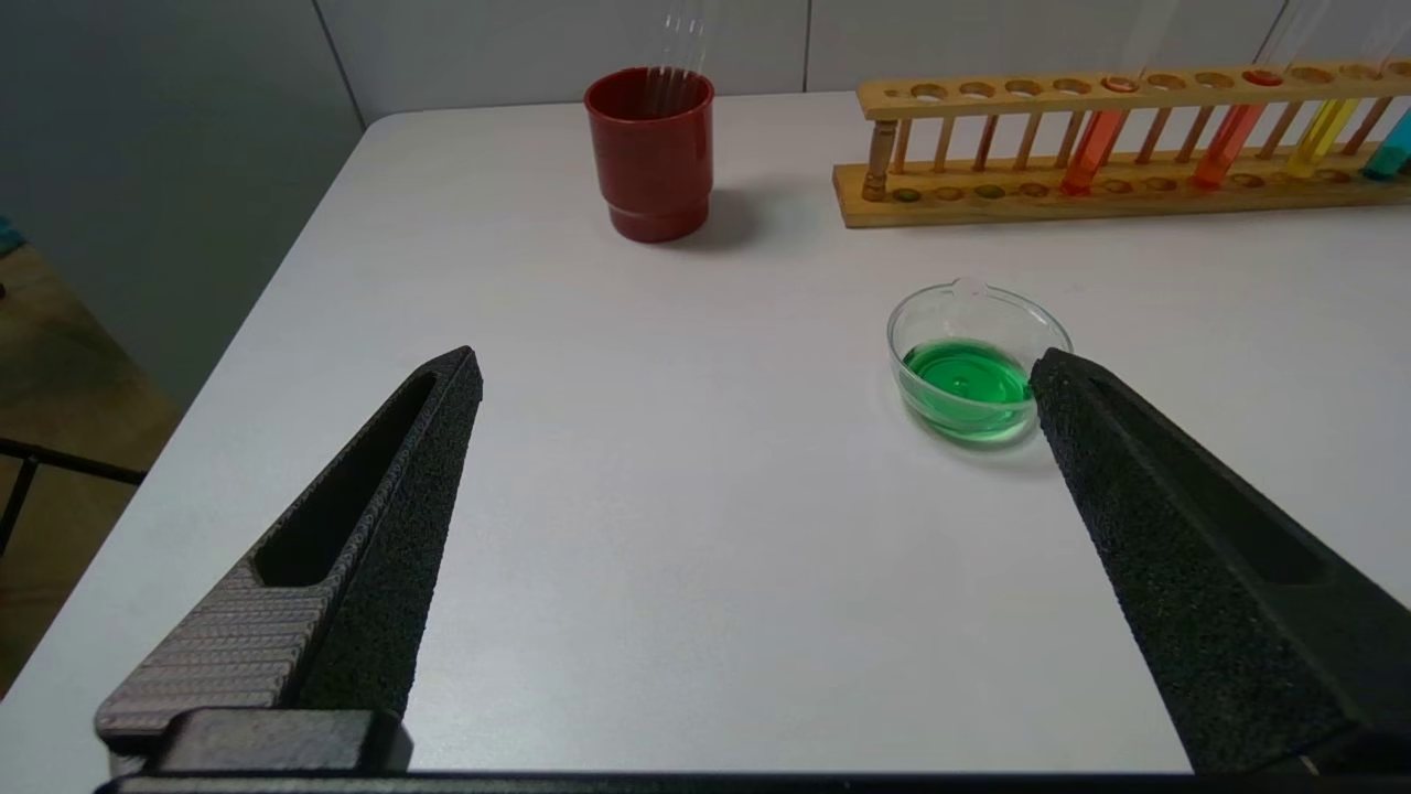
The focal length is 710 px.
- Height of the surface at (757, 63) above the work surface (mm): 24
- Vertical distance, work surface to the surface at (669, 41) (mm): 47
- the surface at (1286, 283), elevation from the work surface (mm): 0
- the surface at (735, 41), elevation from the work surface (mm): 44
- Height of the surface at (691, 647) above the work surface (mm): 0
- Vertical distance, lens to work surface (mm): 286
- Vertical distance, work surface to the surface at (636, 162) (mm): 64
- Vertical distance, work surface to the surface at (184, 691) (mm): 222
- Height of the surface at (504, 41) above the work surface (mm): 54
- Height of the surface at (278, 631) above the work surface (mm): 220
